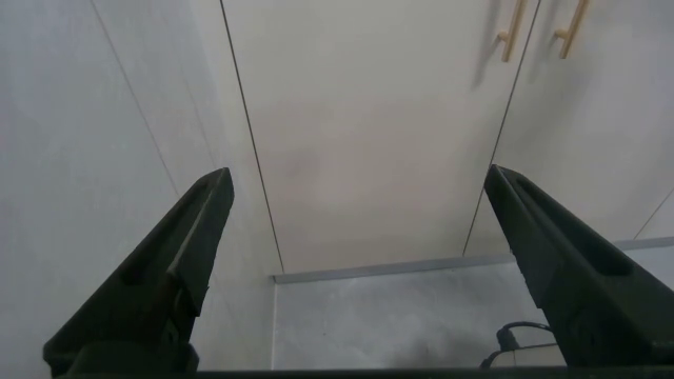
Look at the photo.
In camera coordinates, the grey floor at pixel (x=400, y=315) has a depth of 0.772 meters.
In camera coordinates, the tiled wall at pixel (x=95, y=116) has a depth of 0.181 meters.
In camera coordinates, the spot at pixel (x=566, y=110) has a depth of 0.515 meters.
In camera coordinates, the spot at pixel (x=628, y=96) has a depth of 0.511 meters.
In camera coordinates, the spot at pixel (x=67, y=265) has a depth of 0.164 meters.
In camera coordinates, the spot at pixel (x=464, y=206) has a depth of 0.640 meters.
